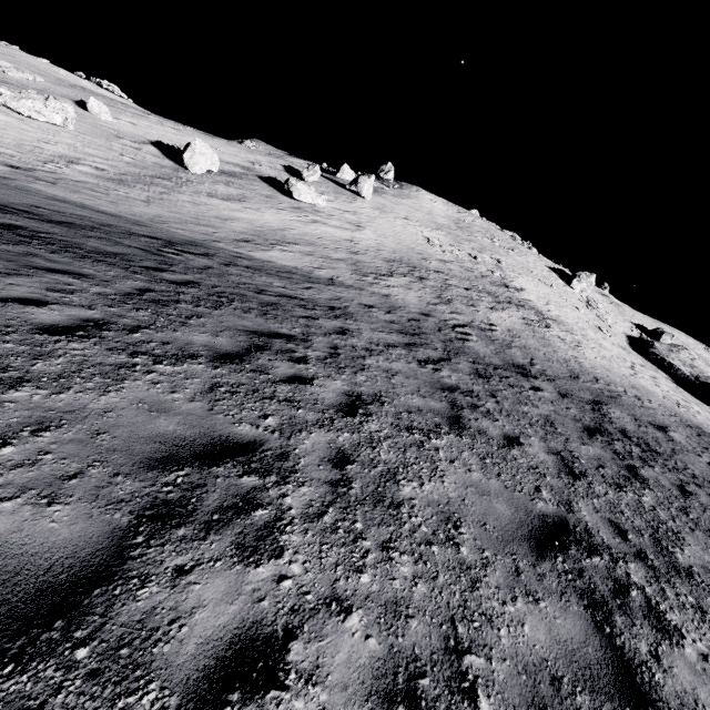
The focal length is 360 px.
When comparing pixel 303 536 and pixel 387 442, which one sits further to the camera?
pixel 387 442

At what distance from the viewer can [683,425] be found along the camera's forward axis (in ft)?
45.1

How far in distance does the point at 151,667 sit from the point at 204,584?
52cm

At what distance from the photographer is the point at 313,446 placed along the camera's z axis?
14.1 ft

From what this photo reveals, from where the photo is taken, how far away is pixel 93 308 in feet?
18.9

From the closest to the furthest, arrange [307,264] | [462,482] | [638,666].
[638,666] < [462,482] < [307,264]

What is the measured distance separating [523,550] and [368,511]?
1.80 meters

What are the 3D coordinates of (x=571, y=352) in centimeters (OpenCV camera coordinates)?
(1155, -15, 1891)

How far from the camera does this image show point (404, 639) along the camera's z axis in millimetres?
2531

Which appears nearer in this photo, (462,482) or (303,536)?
(303,536)

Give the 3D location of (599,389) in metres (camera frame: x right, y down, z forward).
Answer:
(9.64, 1.38, 13.98)

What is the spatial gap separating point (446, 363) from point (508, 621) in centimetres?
756

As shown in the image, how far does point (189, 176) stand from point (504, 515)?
2735cm

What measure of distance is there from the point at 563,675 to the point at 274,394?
4.14 metres

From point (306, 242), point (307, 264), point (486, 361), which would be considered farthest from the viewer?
point (306, 242)

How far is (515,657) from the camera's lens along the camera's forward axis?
2699mm

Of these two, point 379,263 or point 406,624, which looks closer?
point 406,624

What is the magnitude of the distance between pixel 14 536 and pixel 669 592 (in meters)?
6.29

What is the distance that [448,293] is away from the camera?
21.0 m

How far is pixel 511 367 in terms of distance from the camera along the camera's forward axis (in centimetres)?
1243

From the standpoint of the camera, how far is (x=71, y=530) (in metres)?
2.43

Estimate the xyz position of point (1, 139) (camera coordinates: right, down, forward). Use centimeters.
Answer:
(-1788, -1092, 1797)

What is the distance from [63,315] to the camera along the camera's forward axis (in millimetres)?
5199
